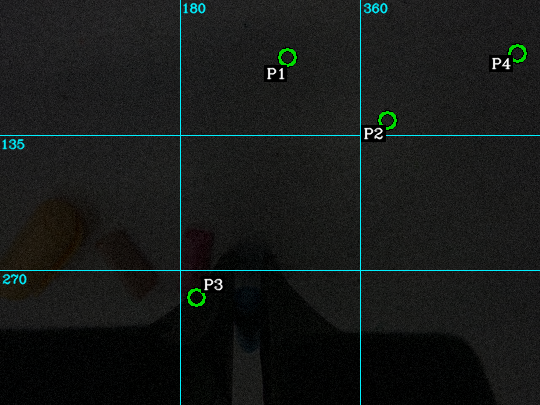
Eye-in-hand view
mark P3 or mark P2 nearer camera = Mark P3.
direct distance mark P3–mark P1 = 8.6 cm.
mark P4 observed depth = 11.7 cm.
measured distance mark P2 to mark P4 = 5.0 cm.
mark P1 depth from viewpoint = 11.6 cm.
